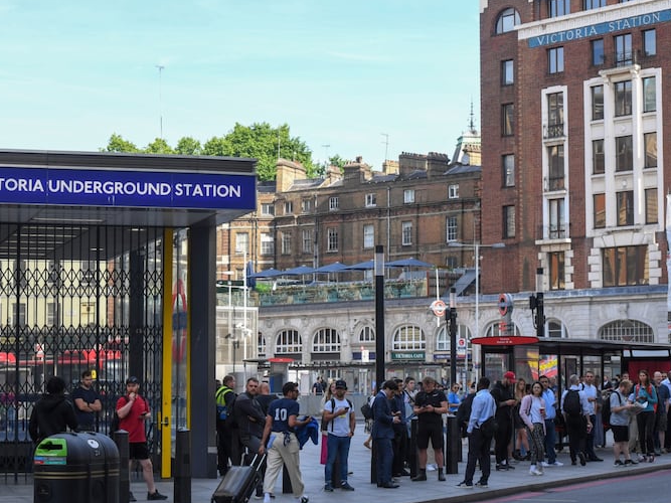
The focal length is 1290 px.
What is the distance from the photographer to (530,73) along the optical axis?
250ft

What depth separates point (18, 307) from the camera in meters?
20.8

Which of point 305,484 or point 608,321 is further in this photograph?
point 608,321

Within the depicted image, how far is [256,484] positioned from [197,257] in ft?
16.8

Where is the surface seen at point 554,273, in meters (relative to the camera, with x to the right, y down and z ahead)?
(12.78, 1.26, 75.03)

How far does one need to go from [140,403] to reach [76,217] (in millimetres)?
3505

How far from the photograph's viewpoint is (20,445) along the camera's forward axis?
2081 cm

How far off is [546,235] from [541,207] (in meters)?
1.68

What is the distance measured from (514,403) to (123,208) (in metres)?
8.23

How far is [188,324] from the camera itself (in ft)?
70.0

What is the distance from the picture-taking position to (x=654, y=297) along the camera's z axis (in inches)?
2724

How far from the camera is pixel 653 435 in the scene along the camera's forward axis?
2795 centimetres

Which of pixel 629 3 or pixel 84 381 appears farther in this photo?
pixel 629 3

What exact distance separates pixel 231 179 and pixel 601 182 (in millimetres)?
55298

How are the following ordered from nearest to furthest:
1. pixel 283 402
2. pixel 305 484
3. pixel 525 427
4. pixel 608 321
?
pixel 283 402 → pixel 305 484 → pixel 525 427 → pixel 608 321

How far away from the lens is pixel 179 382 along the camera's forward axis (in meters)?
21.2

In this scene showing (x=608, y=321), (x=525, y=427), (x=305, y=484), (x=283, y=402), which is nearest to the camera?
(x=283, y=402)

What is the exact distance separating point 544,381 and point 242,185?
8489 millimetres

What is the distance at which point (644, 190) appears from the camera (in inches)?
2795

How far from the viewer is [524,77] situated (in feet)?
251

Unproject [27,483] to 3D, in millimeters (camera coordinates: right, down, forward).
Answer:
(-4867, 3667, 20438)

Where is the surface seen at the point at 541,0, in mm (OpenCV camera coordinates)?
(12204, -14853, 76186)
